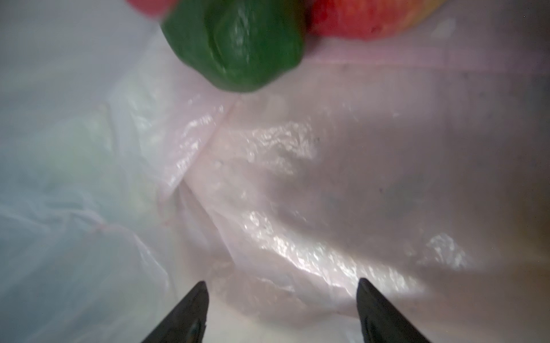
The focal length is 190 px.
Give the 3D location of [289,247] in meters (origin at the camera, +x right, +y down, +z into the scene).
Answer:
(0.009, 0.049, 0.142)

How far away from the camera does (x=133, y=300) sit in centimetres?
21.0

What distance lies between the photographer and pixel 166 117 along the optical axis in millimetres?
172

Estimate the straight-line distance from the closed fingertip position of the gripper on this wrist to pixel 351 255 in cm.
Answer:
5.8

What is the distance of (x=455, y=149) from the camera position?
10.4cm

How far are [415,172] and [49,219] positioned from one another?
407 millimetres

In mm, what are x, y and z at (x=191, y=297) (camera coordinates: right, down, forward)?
(-36, 47, 81)

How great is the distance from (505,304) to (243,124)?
0.603ft

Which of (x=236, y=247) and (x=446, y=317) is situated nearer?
(x=446, y=317)

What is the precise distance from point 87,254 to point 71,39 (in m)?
0.226

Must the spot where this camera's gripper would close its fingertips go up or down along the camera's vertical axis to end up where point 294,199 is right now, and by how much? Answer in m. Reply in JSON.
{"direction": "up", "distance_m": 0.035}

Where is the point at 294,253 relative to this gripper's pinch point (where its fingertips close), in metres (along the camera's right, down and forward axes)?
(0.012, 0.001, 0.046)

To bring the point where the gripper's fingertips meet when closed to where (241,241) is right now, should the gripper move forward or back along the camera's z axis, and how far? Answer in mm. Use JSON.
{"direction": "forward", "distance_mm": 60}

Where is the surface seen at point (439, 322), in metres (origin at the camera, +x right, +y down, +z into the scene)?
(0.096, 0.080, 0.114)

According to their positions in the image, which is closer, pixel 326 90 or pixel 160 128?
pixel 326 90

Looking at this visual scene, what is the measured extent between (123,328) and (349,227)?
27.6cm

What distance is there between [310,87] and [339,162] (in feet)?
0.161

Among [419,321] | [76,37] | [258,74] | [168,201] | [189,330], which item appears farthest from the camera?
[76,37]

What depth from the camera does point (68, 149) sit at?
0.747ft

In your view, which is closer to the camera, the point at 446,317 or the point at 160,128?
the point at 446,317

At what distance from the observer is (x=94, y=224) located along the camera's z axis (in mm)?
221

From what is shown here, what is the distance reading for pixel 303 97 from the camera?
128 mm

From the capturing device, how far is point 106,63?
0.632 ft

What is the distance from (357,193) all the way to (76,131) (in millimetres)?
301

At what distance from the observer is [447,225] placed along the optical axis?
10.8 centimetres

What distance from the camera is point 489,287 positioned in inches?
4.11

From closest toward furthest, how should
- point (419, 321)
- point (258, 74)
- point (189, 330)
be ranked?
point (189, 330) < point (258, 74) < point (419, 321)
